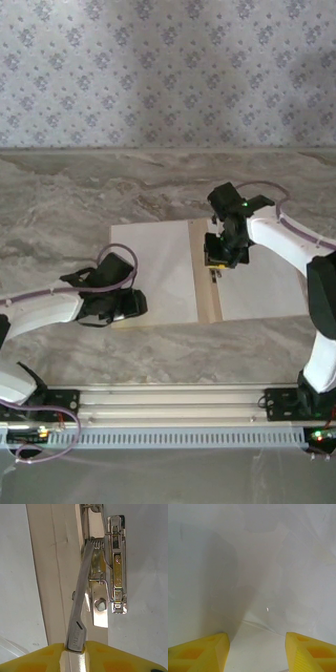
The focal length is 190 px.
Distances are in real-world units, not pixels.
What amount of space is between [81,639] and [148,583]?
69 millimetres

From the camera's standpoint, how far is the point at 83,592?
0.107 m

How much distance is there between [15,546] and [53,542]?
0.032 meters

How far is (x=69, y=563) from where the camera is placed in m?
0.139

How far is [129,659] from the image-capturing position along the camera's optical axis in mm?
73

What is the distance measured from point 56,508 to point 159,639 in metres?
0.126

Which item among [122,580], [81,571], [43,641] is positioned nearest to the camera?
[81,571]

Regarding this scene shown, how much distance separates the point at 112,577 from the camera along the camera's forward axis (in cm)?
13.6

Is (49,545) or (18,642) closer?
(49,545)

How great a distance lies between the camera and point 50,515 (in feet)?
0.418

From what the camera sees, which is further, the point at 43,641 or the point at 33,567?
the point at 43,641

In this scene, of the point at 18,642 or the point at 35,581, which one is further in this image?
the point at 18,642

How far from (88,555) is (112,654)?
67 mm

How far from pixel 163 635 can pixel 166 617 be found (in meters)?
0.016

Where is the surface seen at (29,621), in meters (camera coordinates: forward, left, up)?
(0.169, 0.051, -0.031)

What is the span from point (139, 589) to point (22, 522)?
0.100 metres

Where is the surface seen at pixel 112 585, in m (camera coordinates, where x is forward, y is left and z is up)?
(0.139, -0.021, 0.002)

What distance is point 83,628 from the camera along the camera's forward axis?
9.6 cm

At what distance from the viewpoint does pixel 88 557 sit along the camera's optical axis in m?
0.121

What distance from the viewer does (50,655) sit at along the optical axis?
7.6 cm

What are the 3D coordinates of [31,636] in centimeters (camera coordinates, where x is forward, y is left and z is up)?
(17.5, 5.0, -4.6)

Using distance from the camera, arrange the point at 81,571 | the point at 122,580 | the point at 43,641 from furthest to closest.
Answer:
the point at 43,641, the point at 122,580, the point at 81,571

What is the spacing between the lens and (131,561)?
0.130m
